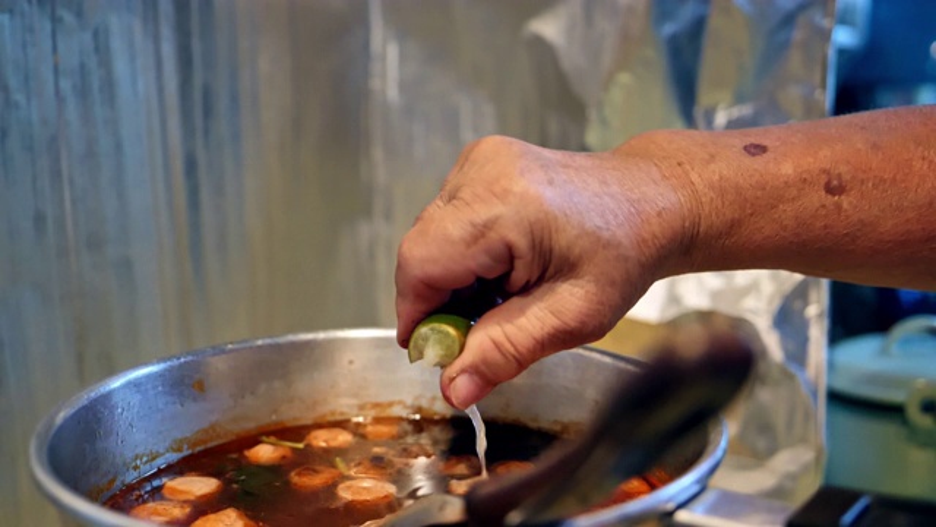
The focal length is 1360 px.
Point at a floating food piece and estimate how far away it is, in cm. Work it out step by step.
Pixel: (367, 491)
Edges: (335, 491), (395, 492)
Apparent span = √((395 - 335)² + (492 - 491)²) = 60 px
Physical span ≈ 2.7 cm
Distance from the camera = focal length × physical span / apparent span = 1360 × 2.7 / 60 = 61.2 cm
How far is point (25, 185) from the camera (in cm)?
68.1
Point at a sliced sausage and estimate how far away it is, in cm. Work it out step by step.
Pixel: (192, 488)
Edges: (163, 489), (221, 486)
Apparent span = √((221 - 163)² + (489 - 486)²) = 58 px
Physical span ≈ 2.6 cm
Distance from the camera = focal length × physical span / apparent span = 1360 × 2.6 / 58 = 61.0 cm
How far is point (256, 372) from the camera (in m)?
0.642
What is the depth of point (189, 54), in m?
0.781
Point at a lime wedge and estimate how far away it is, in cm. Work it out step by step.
Pixel: (439, 340)
Edges: (410, 357), (470, 321)
Apparent span = √((470 - 410)² + (357 - 321)²) = 70 px
Physical span ≈ 2.9 cm
Distance from the camera = focal length × physical span / apparent span = 1360 × 2.9 / 70 = 56.3 cm
